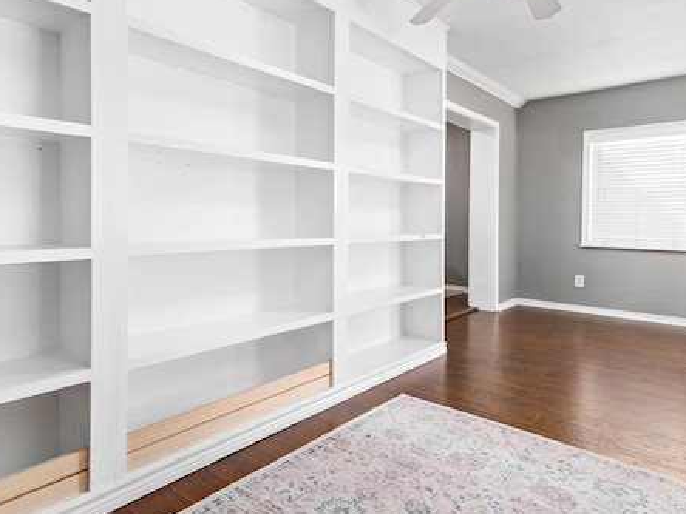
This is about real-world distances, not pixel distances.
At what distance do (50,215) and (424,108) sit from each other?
2.63 m

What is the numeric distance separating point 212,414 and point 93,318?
727 mm

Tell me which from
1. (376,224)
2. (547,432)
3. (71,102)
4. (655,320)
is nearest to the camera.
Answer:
(71,102)

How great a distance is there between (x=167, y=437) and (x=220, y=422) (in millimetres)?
253

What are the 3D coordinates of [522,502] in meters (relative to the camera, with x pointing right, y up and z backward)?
(0.66, -0.90, -1.77)

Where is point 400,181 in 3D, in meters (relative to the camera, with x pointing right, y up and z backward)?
(0.41, 0.56, -3.33)

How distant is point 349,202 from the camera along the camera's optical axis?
307 cm

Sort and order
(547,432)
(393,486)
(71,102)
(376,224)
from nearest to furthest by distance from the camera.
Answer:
(71,102) < (393,486) < (547,432) < (376,224)

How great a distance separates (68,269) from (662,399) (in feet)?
10.4

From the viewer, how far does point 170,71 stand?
1.96 metres

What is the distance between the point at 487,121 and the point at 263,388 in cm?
377

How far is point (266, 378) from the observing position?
252cm

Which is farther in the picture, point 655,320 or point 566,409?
point 655,320

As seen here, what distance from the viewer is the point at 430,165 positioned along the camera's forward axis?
343 cm

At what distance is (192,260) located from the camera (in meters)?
2.12

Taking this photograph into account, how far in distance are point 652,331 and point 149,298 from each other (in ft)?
14.7

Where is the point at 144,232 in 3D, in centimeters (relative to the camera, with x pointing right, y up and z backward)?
(-84, 11, -191)

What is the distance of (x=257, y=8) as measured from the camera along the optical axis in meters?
2.33

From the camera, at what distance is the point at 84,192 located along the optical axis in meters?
1.53

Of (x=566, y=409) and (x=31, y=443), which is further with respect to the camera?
(x=566, y=409)

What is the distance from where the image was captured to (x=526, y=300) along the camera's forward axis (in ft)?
18.5

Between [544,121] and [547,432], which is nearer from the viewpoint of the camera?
[547,432]

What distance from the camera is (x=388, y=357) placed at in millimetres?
3169
